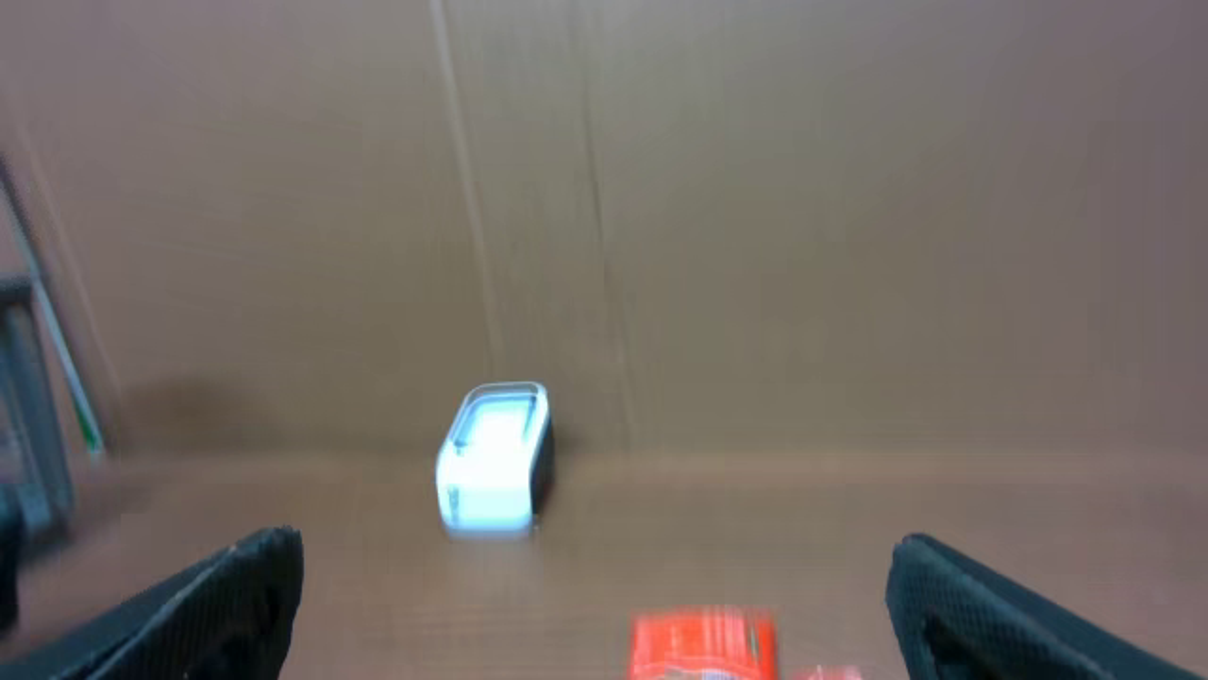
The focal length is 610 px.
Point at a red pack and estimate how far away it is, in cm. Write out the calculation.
Pixel: (699, 643)
Edge pixels: (633, 644), (774, 644)
Size in pixels = 774 − 633 = 141 px
Actual size ≈ 8.0 cm
Depth = focal length × actual size ÷ size in pixels = 610 × 8.0 ÷ 141 = 34.6 cm
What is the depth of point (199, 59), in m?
0.695
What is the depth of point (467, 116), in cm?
62.6
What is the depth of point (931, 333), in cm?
56.3
